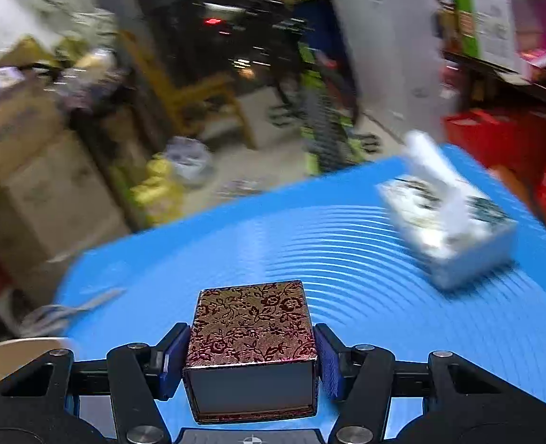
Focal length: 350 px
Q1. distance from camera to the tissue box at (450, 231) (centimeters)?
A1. 28.0 centimeters

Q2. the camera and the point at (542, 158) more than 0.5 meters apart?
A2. yes

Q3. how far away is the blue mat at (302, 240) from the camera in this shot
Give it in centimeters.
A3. 42.9 centimeters

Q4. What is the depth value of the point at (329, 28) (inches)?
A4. 71.2 inches

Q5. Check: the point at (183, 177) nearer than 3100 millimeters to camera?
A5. yes

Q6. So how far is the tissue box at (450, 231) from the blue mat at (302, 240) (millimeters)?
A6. 190 millimeters

